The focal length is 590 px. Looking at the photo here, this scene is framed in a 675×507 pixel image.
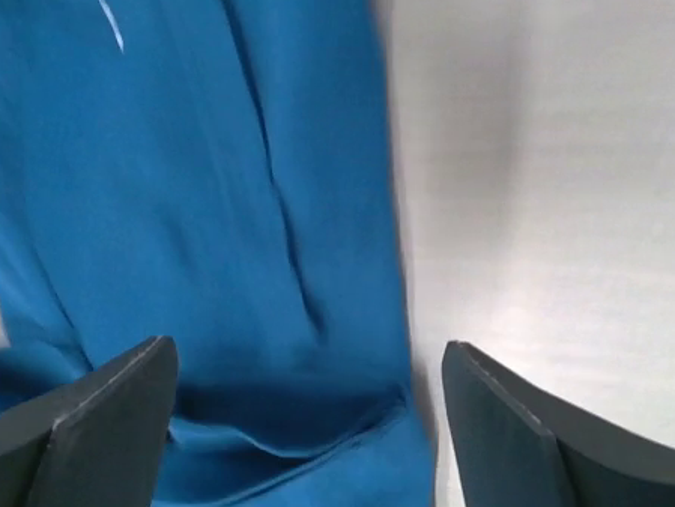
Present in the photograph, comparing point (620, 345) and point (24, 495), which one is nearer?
point (24, 495)

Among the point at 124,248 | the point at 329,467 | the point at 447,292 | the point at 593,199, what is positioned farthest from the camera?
the point at 124,248

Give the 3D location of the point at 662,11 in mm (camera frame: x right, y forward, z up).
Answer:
(97, 180, 72)

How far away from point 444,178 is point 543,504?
0.147m

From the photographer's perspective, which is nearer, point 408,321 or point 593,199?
point 593,199

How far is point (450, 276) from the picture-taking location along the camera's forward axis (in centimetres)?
22.4

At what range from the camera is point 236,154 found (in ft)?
0.781

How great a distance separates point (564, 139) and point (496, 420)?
124mm

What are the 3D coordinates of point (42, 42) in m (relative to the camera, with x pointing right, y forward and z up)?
(-0.130, 0.257, 0.093)

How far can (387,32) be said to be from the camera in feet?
0.685

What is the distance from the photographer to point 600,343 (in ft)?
0.694

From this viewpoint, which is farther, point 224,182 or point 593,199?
point 224,182

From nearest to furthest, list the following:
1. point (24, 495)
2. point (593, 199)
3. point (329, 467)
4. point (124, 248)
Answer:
1. point (24, 495)
2. point (593, 199)
3. point (329, 467)
4. point (124, 248)

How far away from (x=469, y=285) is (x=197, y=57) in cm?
13.8

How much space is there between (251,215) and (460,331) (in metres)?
0.096

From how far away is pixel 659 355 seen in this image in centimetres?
20.5

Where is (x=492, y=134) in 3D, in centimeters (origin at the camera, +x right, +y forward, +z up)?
(5.3, 20.6, 4.1)

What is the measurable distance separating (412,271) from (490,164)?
1.95 inches

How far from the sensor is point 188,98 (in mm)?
238

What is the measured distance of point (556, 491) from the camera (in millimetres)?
79

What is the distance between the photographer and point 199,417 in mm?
269

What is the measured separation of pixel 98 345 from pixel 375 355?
0.146 metres

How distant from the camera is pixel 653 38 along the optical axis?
0.182 m
